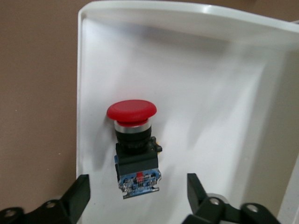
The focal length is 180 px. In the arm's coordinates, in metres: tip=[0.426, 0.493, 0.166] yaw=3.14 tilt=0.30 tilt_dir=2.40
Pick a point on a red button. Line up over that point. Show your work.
Red button: pixel (133, 140)
Spot straight below the gripper: (138, 178)
Offset right in the picture ≈ -0.004 m
Offset up in the picture ≈ 0.045 m
Picture right, in the arm's axes = (cos(yaw), sin(yaw)) = (cos(3.14), sin(3.14)) = (-1.000, 0.002)
Picture up, in the arm's axes = (-sin(yaw), cos(yaw)) = (-0.002, -1.000)
Move = offset right * picture right + offset up * picture up = -0.004 * (-1.000, 0.002) + 0.045 * (-0.002, -1.000) = (0.004, -0.045) m
New position = tip + move = (0.426, 0.493) + (0.004, -0.045) = (0.430, 0.448) m
Length of the move = sqrt(0.004^2 + (-0.045)^2) = 0.045 m
Lined up already (within 0.02 m)? 0.045 >= 0.02, so no
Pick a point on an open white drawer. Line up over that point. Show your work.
Open white drawer: pixel (210, 88)
Spot straight below the gripper: (138, 178)
Offset right in the picture ≈ 0.076 m
Offset up in the picture ≈ 0.075 m
Picture right, in the arm's axes = (cos(yaw), sin(yaw)) = (cos(3.14), sin(3.14)) = (-1.000, 0.002)
Picture up, in the arm's axes = (-sin(yaw), cos(yaw)) = (-0.002, -1.000)
Move = offset right * picture right + offset up * picture up = 0.076 * (-1.000, 0.002) + 0.075 * (-0.002, -1.000) = (-0.076, -0.075) m
New position = tip + move = (0.426, 0.493) + (-0.076, -0.075) = (0.350, 0.418) m
Length of the move = sqrt((-0.076)^2 + (-0.075)^2) = 0.107 m
Lined up already (within 0.02 m)? 0.107 >= 0.02, so no
